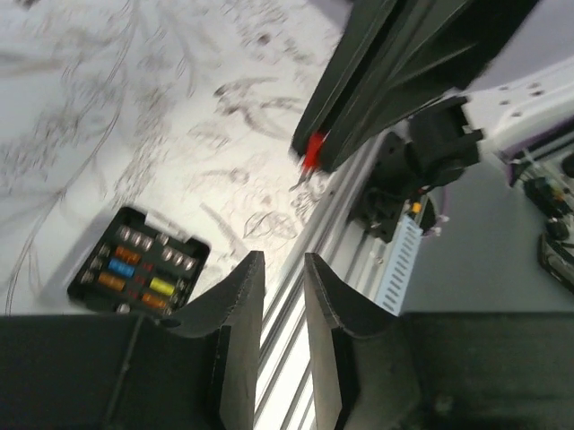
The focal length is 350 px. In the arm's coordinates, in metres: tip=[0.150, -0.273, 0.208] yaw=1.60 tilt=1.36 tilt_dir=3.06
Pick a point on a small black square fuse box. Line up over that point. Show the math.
Small black square fuse box: at (139, 271)
Going straight down, the gripper lands at: (175, 325)
Gap right in the picture ~ -0.040 m
Gap up in the picture ~ 0.036 m
Picture right, in the arm's axes = (cos(yaw), sin(yaw)) = (cos(1.60), sin(1.60)) = (-0.029, 1.000)
Picture up, in the arm's axes = (-sin(yaw), cos(yaw)) = (-1.000, -0.029)
Move = gap right * picture right + gap up * picture up = -0.040 * (-0.029, 1.000) + 0.036 * (-1.000, -0.029) = (-0.035, -0.041) m
Target = tip + move = (0.150, -0.273) + (-0.035, -0.041) = (0.115, -0.314) m
Distance to move = sqrt((-0.035)**2 + (-0.041)**2) = 0.054 m
Lined up to begin with (within 0.02 m)? 0.054 >= 0.02, so no
